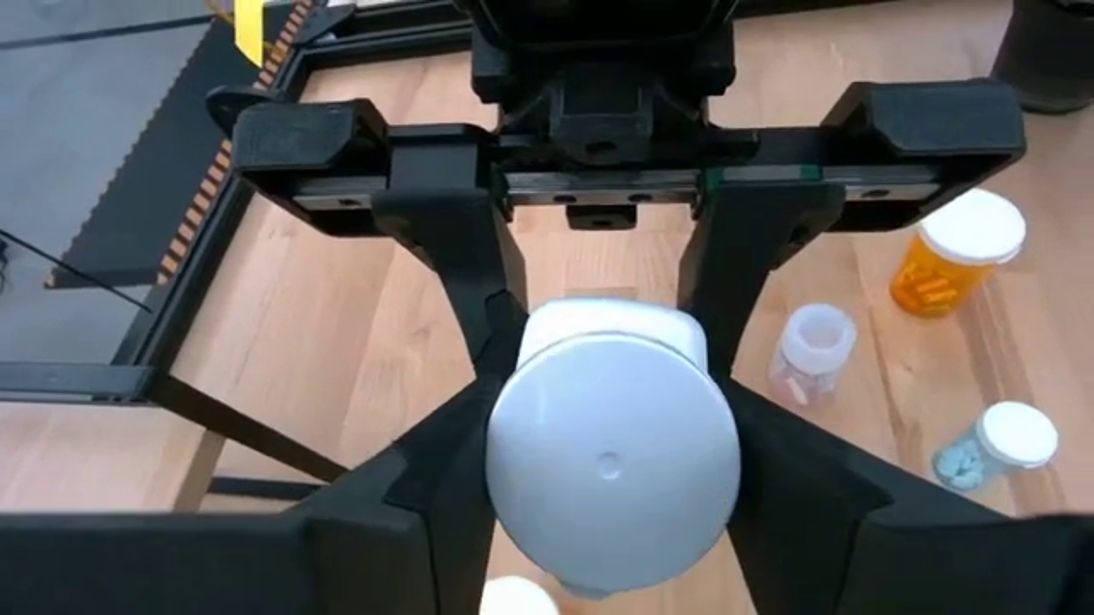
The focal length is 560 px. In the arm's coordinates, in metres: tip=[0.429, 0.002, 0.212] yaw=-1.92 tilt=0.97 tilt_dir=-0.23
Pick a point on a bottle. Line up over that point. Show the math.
Bottle: at (1009, 443)
Where the gripper would land: (602, 409)
Gap right in the image ≈ 0.156 m
Gap up in the image ≈ 0.040 m, ignoring height (the point only appears below the landing spot because of the viewpoint)
Image right, in the arm's axes = (cos(yaw), sin(yaw)) = (cos(-1.92), sin(-1.92)) = (-0.342, -0.940)
Image up, in the arm's axes = (-sin(yaw), cos(yaw)) = (0.940, -0.342)
Move = gap right · image right + gap up · image up = 0.156 · (-0.342, -0.940) + 0.040 · (0.940, -0.342) = (-0.016, -0.160) m
Goal = tip + move = (0.429, 0.002) + (-0.016, -0.160) = (0.413, -0.158) m
Distance to move = √((-0.016)² + (-0.160)²) = 0.161 m
Already lined up (within 0.02 m)? 0.161 ≥ 0.02, so no
